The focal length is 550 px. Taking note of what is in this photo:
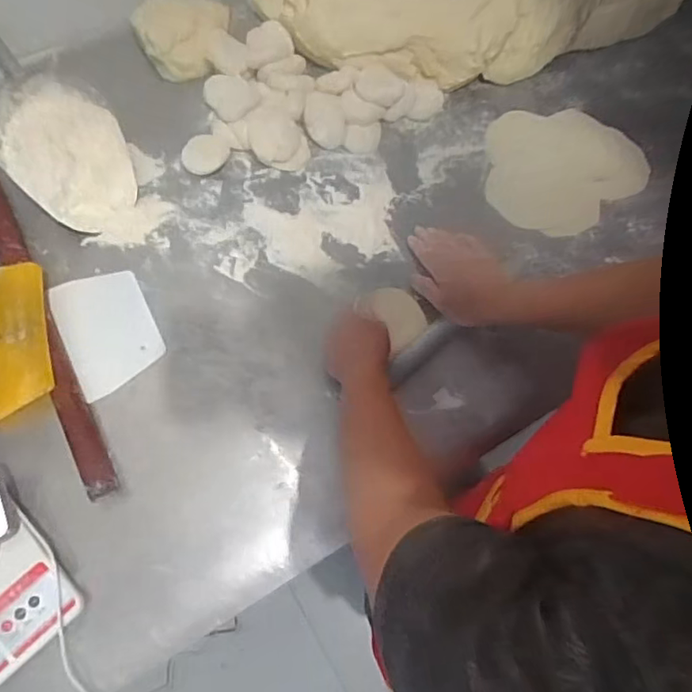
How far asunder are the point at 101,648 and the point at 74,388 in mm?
264

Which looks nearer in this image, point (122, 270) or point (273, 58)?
point (122, 270)

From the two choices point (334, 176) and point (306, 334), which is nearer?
point (306, 334)

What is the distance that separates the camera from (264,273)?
0.68m

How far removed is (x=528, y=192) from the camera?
0.76 metres

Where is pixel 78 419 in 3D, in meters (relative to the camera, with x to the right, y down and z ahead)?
(-0.289, 0.079, 0.590)

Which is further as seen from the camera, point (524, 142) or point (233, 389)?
point (524, 142)

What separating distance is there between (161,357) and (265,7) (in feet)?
1.78

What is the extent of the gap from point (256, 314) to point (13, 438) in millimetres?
292

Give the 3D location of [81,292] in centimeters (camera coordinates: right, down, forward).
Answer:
(-31.9, -6.5, 66.0)

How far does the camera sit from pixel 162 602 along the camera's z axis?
552 mm

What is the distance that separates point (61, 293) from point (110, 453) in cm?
21.2

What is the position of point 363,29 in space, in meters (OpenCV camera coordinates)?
(0.024, -0.423, 0.730)

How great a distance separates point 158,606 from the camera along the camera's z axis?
1.804ft

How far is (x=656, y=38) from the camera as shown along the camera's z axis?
2.725 ft

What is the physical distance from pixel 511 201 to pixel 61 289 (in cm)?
59.4

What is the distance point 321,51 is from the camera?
0.76 metres

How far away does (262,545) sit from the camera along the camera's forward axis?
0.58 metres

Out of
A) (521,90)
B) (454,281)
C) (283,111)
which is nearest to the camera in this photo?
(454,281)

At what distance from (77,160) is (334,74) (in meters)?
0.37

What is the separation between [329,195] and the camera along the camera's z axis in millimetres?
731

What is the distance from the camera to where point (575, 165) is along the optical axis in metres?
0.77

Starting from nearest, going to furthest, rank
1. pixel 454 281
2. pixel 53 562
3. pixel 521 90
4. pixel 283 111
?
pixel 53 562 < pixel 454 281 < pixel 283 111 < pixel 521 90
